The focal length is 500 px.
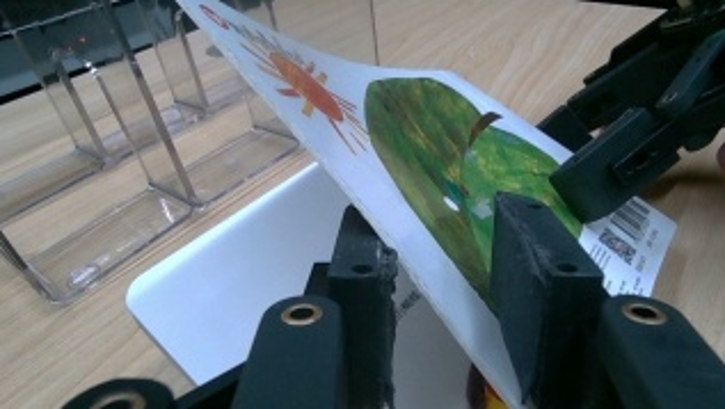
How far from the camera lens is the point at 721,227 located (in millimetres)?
223

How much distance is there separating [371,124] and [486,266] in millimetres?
63

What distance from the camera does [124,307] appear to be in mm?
232

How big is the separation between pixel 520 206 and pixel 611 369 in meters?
0.04

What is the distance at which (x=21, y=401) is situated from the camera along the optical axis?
0.652 ft

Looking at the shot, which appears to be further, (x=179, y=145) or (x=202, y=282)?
(x=179, y=145)

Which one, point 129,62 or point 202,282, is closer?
point 202,282

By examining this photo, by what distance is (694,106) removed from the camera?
16.0 centimetres

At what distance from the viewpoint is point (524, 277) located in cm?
8.2

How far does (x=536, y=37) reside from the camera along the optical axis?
43.6cm

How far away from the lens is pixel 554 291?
2.84 inches

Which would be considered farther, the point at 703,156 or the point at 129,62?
the point at 703,156

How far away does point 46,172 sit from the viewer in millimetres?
334

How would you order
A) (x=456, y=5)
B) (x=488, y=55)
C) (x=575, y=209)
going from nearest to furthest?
(x=575, y=209), (x=488, y=55), (x=456, y=5)

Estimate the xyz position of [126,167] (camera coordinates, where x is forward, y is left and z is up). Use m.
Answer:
(0.335, 0.154, 0.024)

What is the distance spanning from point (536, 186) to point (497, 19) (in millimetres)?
358

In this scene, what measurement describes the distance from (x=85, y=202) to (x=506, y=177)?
0.25m

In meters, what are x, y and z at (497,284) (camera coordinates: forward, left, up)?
(0.101, -0.028, -0.017)

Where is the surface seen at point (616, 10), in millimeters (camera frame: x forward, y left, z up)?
(471, -249, 191)

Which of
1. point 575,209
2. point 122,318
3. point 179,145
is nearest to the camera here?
point 575,209

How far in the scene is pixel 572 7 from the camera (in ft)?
1.60

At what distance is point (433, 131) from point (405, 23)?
1.151ft

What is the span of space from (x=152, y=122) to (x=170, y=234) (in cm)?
6.1
